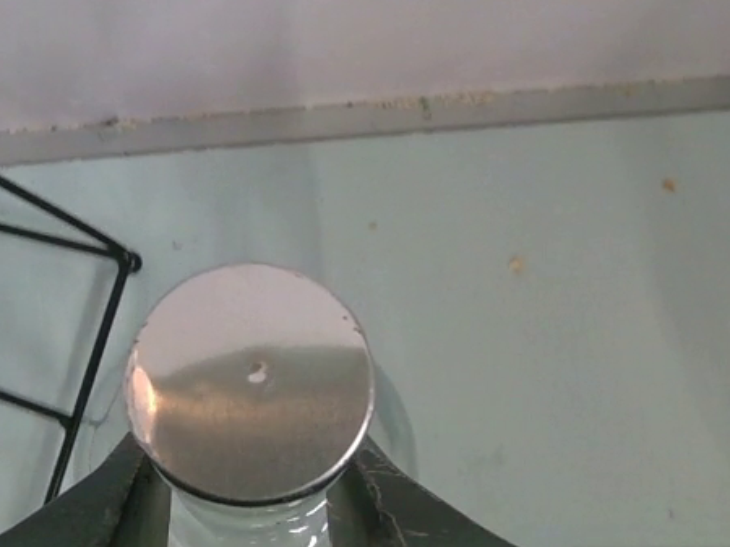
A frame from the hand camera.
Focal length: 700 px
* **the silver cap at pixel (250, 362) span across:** 3.3 cm
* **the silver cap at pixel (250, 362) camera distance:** 8.9 cm
